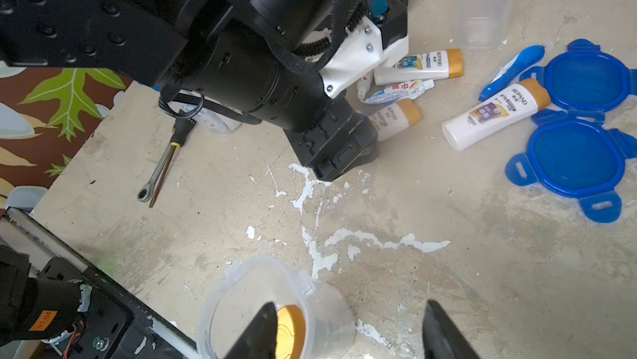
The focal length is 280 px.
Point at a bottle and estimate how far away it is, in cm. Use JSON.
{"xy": [521, 99], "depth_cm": 32.7}
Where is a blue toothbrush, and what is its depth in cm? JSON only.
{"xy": [532, 53], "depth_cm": 36.1}
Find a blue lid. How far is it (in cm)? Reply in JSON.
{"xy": [589, 81], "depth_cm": 33.4}
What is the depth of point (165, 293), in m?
0.37
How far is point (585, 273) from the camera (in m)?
0.26
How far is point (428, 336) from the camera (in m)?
0.09
